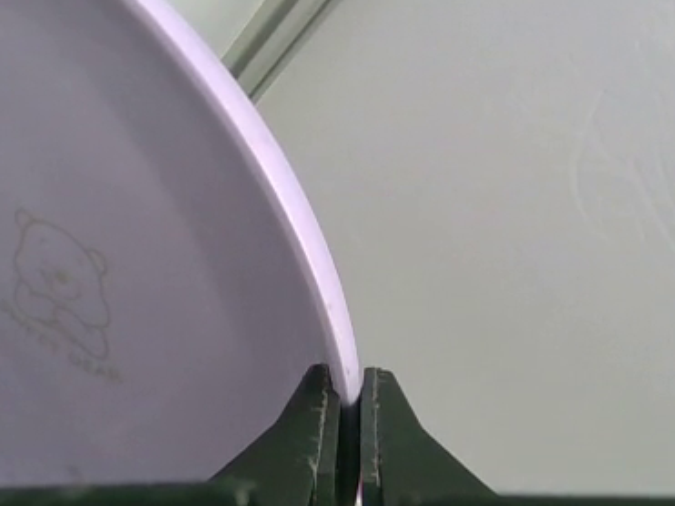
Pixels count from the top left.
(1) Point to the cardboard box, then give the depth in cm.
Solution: The camera can't see the cardboard box from here.
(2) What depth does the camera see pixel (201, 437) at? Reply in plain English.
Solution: I'd say 18.0 centimeters.
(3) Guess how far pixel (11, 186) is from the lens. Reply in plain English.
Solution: I'd say 17.1 centimeters.
